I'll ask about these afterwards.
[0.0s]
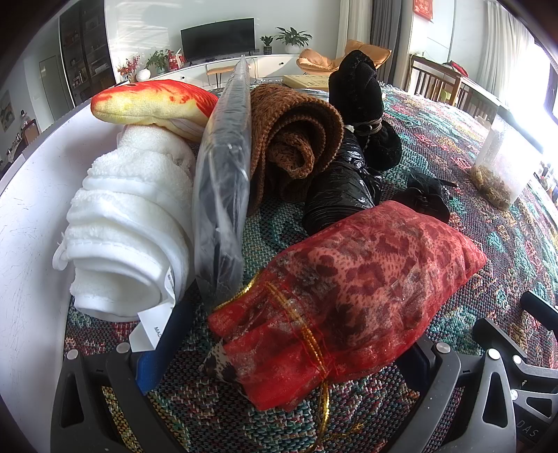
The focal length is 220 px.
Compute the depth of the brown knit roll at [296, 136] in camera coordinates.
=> The depth at the brown knit roll at [296, 136] is 11.2 centimetres.
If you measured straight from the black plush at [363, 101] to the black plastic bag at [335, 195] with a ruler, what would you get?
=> The vector from the black plush at [363, 101] to the black plastic bag at [335, 195] has a length of 9.6 centimetres.
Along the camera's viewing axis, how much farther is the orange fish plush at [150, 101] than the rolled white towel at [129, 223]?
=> Relative to the camera, the orange fish plush at [150, 101] is deeper than the rolled white towel at [129, 223] by 3.3 centimetres.
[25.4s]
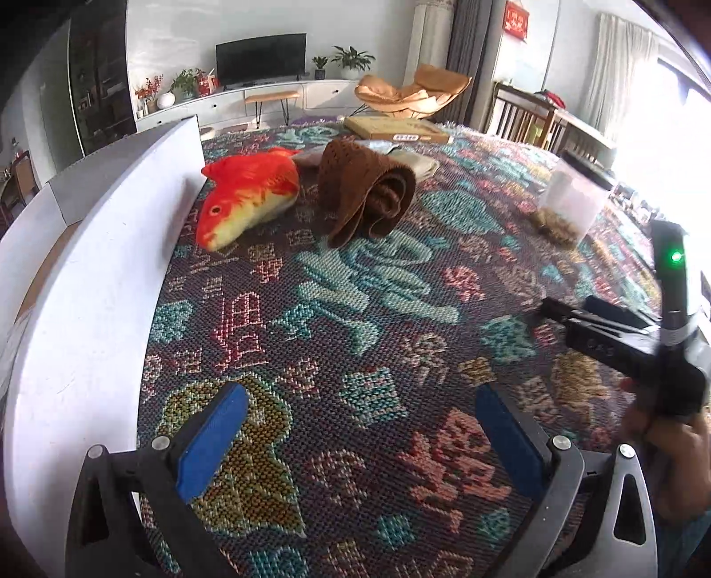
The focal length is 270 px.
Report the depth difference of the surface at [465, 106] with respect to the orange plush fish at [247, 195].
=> The depth of the surface at [465, 106] minus the depth of the orange plush fish at [247, 195] comes out to 175.5 centimetres.
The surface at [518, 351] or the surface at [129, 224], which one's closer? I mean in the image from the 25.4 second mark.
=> Comparing the surface at [129, 224] with the surface at [518, 351], the nearer to the camera is the surface at [129, 224].
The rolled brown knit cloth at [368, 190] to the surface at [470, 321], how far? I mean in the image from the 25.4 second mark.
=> The distance from the rolled brown knit cloth at [368, 190] to the surface at [470, 321] is 12.6 centimetres.
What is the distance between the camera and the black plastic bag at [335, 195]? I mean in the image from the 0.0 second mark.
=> In camera coordinates, the black plastic bag at [335, 195] has a depth of 11.3 centimetres.
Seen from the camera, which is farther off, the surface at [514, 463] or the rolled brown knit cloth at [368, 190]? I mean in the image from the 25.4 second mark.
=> Between the rolled brown knit cloth at [368, 190] and the surface at [514, 463], the one that lies farther from the camera is the rolled brown knit cloth at [368, 190].
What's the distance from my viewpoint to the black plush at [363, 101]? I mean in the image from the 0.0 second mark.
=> From the look of it, the black plush at [363, 101] is 13.6 centimetres from the camera.
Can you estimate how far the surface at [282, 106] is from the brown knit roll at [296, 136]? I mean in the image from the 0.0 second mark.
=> The brown knit roll at [296, 136] and the surface at [282, 106] sit about 2.4 centimetres from each other.
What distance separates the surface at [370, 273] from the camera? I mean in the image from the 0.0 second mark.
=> The camera sees the surface at [370, 273] at a depth of 6.6 centimetres.
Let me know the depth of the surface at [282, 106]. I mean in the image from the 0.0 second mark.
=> The camera sees the surface at [282, 106] at a depth of 9.0 centimetres.
